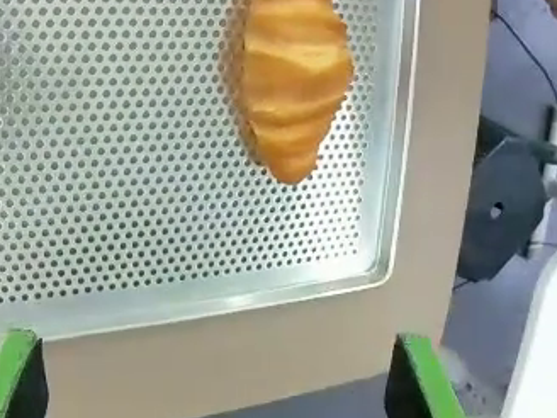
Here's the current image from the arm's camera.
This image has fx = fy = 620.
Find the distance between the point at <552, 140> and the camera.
71.0 inches or so.

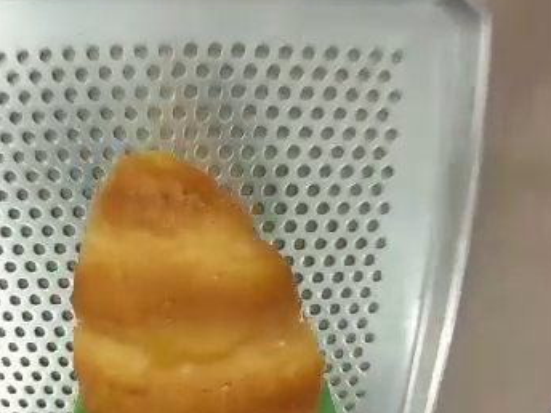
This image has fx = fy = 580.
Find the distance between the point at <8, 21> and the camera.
6.9 inches or so.

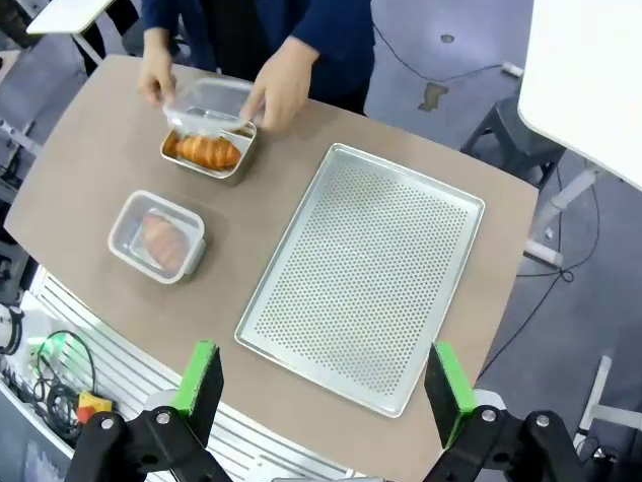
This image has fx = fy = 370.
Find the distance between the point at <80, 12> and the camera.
40.5 inches or so.

